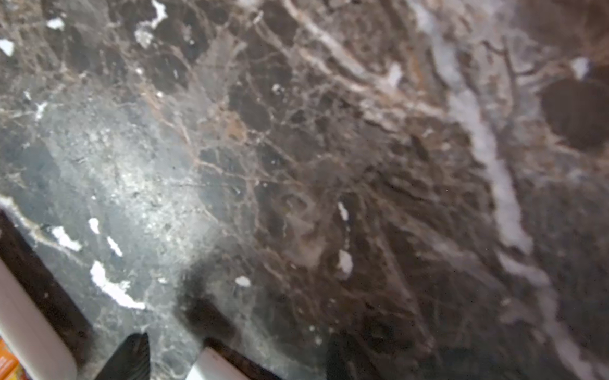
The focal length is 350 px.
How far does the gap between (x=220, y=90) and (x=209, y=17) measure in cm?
1.8

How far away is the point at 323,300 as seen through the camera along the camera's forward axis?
0.102m

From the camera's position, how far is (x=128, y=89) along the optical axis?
92 mm

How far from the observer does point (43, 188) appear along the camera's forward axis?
100mm

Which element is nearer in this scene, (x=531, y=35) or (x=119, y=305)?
(x=531, y=35)

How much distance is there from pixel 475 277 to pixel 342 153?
0.042 metres

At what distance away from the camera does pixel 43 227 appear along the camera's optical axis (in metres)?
0.103

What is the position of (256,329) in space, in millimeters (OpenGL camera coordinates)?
(-15, -38, -105)

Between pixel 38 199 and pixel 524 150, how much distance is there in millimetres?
137

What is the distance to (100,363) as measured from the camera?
4.44 inches

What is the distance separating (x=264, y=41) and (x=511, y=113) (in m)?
0.059

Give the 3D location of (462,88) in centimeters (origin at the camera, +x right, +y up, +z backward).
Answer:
(3.5, 2.2, -8.8)

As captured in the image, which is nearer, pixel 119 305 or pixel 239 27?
pixel 239 27

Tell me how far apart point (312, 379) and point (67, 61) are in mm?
113

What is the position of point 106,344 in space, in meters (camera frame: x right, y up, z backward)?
(-0.066, -0.048, -0.111)

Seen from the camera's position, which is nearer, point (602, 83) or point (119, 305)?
point (602, 83)

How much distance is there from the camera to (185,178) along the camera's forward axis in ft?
0.317

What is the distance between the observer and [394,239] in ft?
0.317

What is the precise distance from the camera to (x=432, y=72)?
87 mm

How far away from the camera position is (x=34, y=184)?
0.329 ft

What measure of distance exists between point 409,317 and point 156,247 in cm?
7.2
